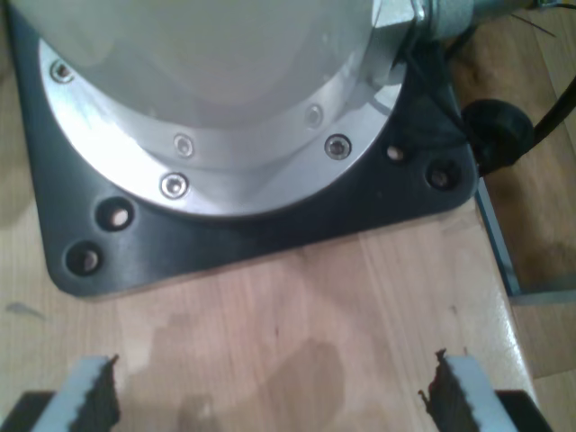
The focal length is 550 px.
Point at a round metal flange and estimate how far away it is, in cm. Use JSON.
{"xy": [253, 177], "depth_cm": 17.8}
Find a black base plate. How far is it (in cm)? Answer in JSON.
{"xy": [163, 245], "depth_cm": 18.5}
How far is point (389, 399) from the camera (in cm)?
18.3
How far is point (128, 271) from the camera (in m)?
0.184
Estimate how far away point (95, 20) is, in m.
0.101
